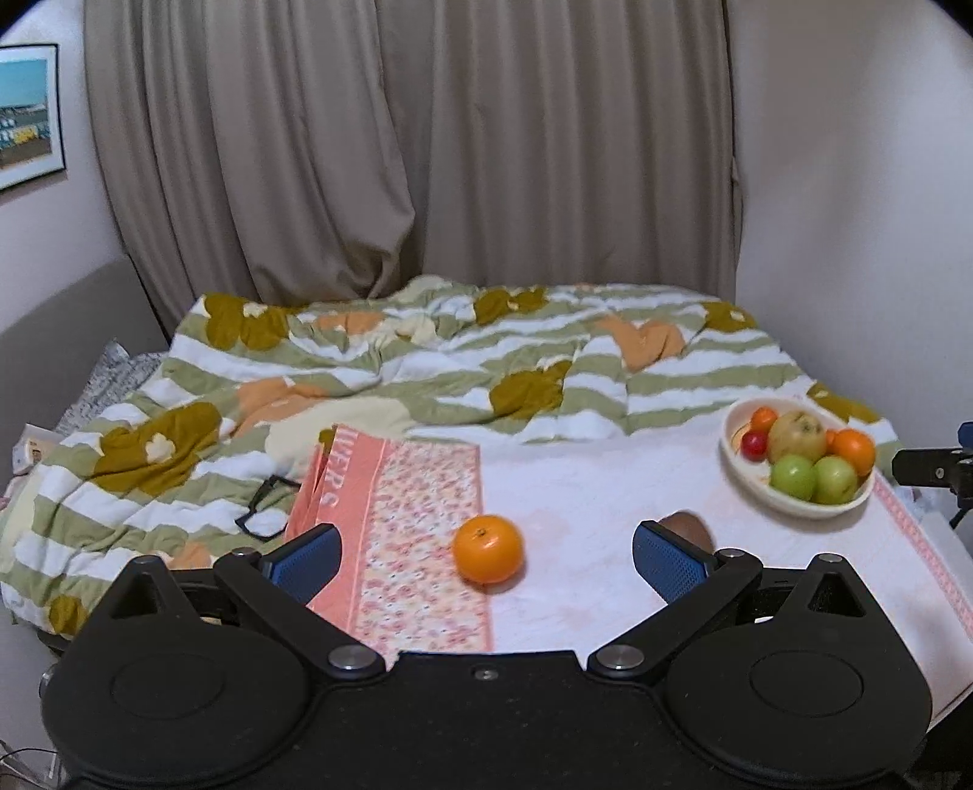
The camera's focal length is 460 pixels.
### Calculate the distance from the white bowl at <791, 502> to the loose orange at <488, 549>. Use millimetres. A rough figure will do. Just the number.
284

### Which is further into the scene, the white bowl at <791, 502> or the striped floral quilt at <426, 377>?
striped floral quilt

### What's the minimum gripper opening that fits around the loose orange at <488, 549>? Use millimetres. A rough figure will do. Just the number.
58

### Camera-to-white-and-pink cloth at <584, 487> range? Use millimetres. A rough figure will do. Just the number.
444

